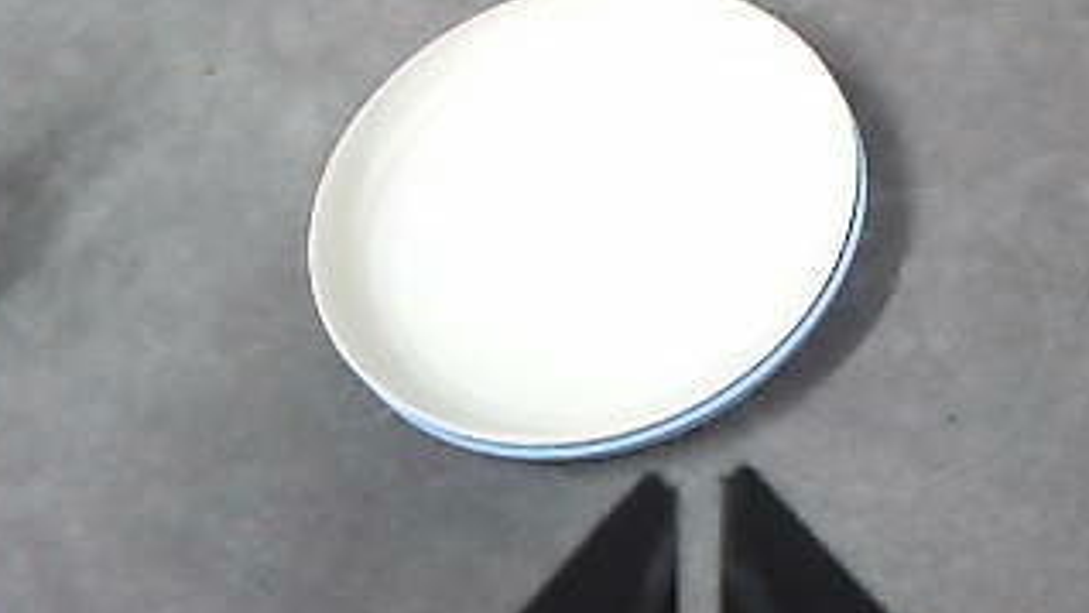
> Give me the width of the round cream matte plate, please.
20.2cm
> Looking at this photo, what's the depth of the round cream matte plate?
57.6cm
